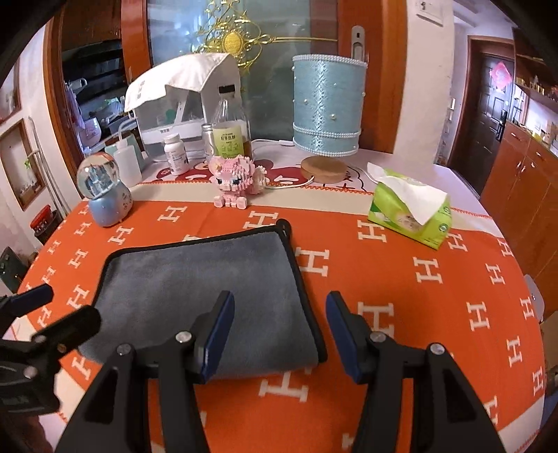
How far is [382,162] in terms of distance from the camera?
1.635 feet

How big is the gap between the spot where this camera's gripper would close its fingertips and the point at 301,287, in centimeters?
10.0

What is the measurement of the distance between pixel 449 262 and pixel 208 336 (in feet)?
1.132

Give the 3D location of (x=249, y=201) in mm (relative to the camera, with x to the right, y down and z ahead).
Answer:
(-55, -68, 373)

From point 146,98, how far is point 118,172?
23.0cm

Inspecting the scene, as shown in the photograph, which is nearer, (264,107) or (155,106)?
(155,106)

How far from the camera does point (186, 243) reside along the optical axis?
29.1cm

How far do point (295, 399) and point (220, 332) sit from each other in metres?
0.131

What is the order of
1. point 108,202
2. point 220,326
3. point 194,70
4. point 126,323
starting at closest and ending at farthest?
point 220,326 < point 126,323 < point 108,202 < point 194,70

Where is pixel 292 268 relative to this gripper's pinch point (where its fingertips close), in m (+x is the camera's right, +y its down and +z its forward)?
(0.014, -0.003, 0.115)

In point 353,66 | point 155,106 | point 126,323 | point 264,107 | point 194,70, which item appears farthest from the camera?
point 264,107

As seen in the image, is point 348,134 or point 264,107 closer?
point 348,134

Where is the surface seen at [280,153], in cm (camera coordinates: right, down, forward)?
(0.2, -22.3, 52.5)

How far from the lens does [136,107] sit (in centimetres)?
41.4

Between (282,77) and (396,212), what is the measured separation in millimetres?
511

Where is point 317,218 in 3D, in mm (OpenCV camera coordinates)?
(60, -33, 335)

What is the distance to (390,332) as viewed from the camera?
0.198 m

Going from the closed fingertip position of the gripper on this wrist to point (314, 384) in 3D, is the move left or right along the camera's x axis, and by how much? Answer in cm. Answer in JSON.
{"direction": "right", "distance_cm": 3.1}

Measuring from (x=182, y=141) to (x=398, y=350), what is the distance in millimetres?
544

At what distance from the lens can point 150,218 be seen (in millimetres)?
353

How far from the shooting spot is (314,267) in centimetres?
26.9

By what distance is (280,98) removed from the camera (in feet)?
1.781

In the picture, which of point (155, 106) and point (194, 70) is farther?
point (155, 106)

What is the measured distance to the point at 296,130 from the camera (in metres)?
0.364

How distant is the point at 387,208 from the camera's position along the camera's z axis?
11.24 inches

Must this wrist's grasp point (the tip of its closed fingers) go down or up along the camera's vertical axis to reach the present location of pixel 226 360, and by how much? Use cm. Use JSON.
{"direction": "down", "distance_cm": 7.4}

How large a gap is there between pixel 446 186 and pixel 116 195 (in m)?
0.768
